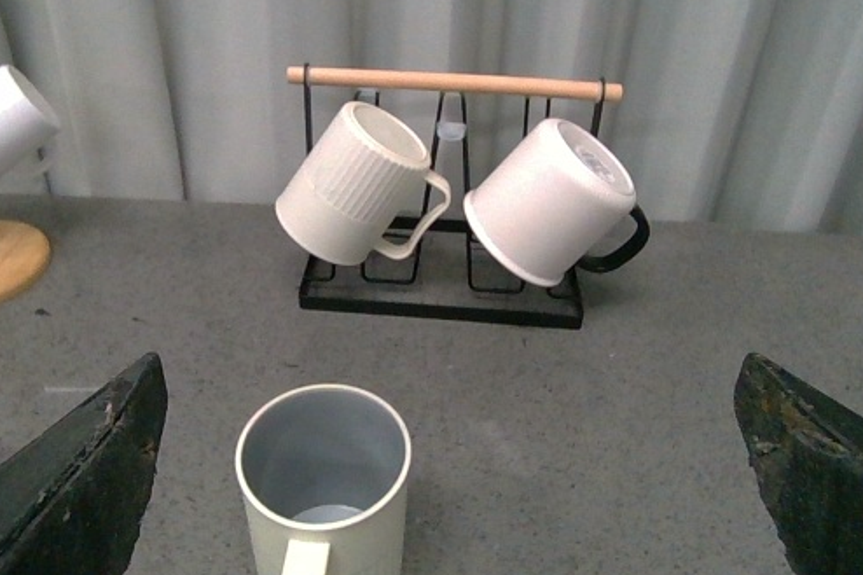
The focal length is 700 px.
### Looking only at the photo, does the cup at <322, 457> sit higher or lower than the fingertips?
The cup at <322, 457> is lower in the photo.

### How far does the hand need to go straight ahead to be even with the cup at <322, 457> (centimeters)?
18.8 cm more.

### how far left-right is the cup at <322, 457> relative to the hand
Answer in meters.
Something like 0.040 m to the left.

